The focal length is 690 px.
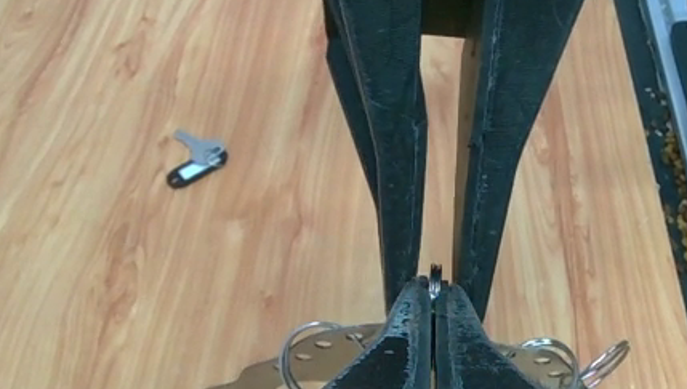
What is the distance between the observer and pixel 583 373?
37.2 cm

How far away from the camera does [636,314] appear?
0.397 meters

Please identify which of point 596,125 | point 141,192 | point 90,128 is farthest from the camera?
point 90,128

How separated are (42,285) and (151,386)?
0.121 metres

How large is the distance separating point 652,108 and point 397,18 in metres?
0.447

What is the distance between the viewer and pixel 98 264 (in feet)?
1.641

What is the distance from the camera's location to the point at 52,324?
0.475m

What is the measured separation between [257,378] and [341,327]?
0.058m

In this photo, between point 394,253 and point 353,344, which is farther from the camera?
point 353,344

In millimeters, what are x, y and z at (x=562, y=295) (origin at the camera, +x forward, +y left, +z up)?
(416, -137, -63)

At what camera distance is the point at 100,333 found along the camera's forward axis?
0.463 m

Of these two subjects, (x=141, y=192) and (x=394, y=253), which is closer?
(x=394, y=253)

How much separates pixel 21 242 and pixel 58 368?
0.382 ft

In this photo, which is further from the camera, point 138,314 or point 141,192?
point 141,192

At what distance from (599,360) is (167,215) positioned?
315 mm

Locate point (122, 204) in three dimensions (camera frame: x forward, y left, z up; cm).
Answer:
(53.2, 15.8, -0.7)

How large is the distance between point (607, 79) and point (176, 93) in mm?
352

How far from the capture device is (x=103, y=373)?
0.444 meters

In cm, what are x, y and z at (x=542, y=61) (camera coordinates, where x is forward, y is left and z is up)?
(12.8, -3.8, 2.5)

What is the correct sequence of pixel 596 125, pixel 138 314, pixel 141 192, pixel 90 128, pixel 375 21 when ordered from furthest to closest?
pixel 90 128, pixel 141 192, pixel 596 125, pixel 138 314, pixel 375 21

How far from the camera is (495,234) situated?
0.143 meters

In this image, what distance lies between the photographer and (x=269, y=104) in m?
0.574

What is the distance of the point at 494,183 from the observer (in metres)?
0.137
